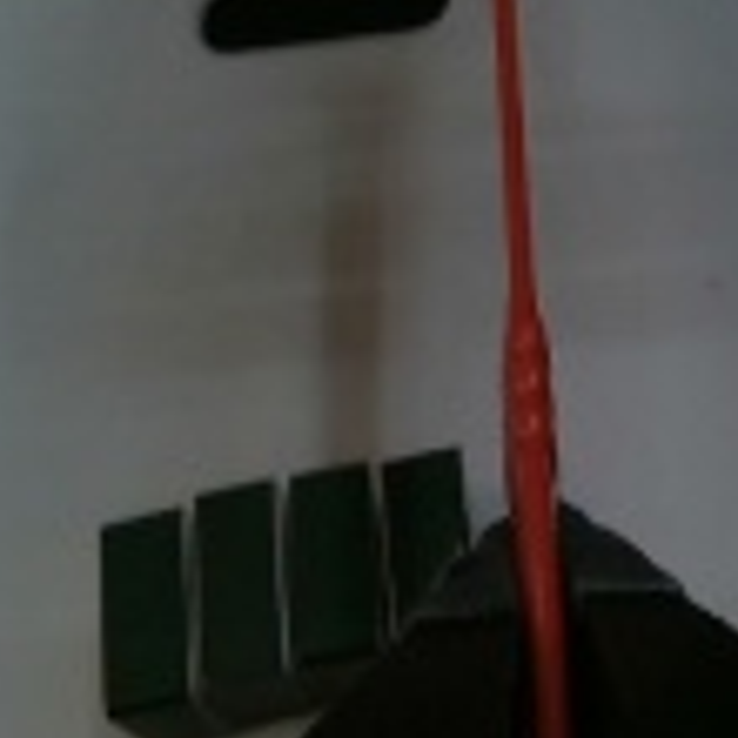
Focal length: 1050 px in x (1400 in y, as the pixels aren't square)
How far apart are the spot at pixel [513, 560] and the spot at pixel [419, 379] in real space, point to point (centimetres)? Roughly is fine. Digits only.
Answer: 19
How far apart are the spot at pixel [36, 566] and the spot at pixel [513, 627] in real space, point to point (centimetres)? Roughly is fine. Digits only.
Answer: 24
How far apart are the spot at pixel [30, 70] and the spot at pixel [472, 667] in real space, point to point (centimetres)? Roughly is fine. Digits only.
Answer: 32
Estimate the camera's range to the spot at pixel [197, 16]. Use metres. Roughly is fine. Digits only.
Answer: 0.36
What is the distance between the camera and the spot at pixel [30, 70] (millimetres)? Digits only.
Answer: 372
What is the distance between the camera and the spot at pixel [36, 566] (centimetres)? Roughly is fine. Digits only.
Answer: 31
